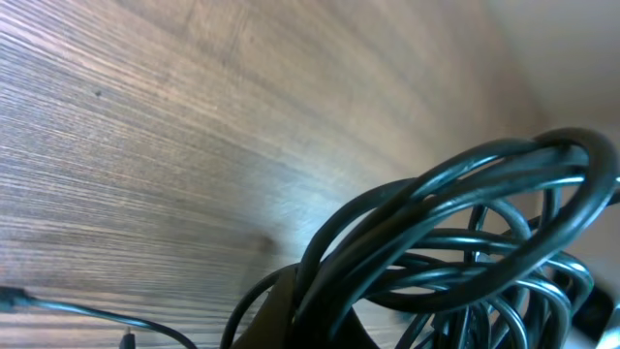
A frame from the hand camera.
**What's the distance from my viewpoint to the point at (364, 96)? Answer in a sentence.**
Relative to the camera, the point at (364, 96) sits at a depth of 33.9 cm.

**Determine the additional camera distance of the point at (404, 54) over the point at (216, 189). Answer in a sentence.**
The depth offset of the point at (404, 54) relative to the point at (216, 189) is 14.4 cm.

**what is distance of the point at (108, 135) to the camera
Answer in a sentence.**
Looking through the camera, the point at (108, 135) is about 18.8 cm away.

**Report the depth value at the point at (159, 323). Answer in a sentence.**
The photo places the point at (159, 323) at a depth of 21.6 cm.

